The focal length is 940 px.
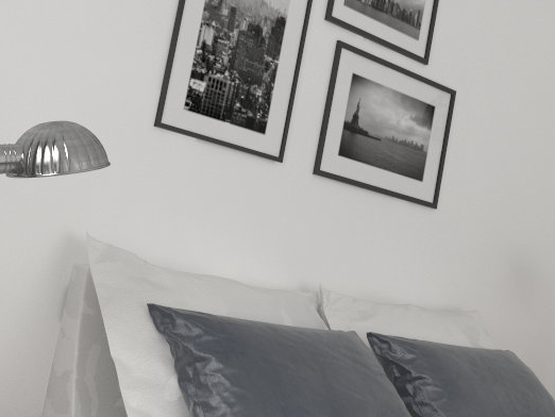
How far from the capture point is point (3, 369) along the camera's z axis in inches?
101

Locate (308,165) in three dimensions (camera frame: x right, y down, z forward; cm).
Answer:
(11, -15, 330)

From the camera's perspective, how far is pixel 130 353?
2402mm

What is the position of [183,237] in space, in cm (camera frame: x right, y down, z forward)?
(-29, 9, 294)

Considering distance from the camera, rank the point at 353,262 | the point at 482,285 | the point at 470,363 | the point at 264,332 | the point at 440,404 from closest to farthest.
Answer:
the point at 264,332
the point at 440,404
the point at 470,363
the point at 353,262
the point at 482,285

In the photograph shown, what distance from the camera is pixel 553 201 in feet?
14.6

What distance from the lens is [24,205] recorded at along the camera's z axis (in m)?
2.55

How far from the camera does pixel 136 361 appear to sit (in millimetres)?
2398

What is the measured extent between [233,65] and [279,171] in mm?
414

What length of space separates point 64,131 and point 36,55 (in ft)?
2.10

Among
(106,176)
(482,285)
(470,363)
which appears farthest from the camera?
(482,285)

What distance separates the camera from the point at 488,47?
3987 mm

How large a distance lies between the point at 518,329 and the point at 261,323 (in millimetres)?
2066

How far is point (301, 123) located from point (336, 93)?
200mm

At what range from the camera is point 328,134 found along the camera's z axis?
3344 mm

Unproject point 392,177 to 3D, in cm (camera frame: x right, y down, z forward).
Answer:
(44, -12, 361)

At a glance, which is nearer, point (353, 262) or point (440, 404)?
point (440, 404)

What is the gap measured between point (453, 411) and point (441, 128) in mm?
1292

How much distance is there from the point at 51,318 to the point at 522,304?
2.42 meters

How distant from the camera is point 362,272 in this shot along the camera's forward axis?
355 centimetres

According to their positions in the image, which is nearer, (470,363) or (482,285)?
(470,363)

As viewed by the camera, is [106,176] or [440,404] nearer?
[106,176]

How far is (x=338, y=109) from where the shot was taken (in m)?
3.37
